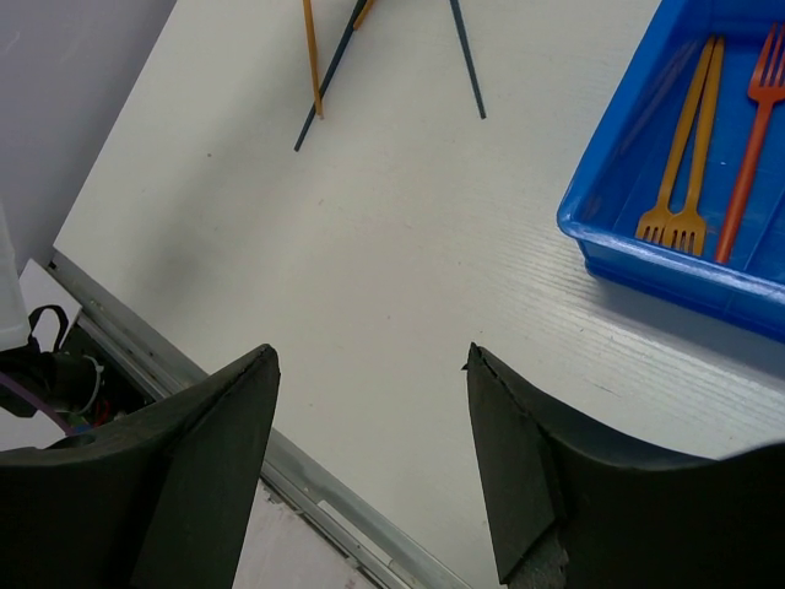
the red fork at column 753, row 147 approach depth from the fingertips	177 mm
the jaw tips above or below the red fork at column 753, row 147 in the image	below
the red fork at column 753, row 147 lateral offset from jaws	right by 226 mm
